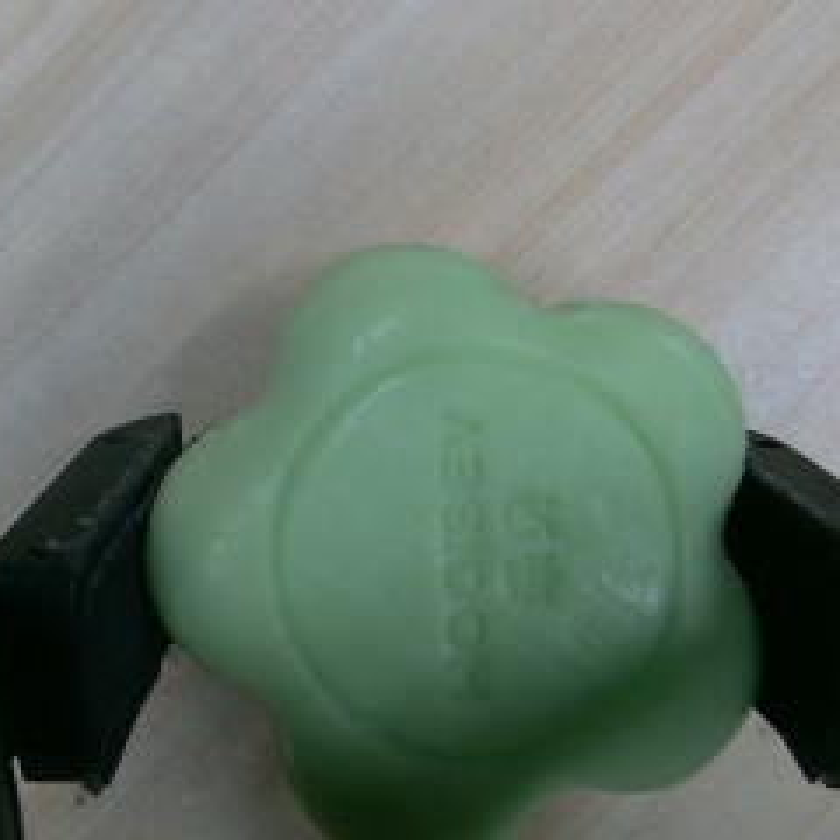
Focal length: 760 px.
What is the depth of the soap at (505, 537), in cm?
7.5
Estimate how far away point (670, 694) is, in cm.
7.4
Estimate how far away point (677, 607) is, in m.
0.07
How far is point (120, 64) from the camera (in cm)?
10.8
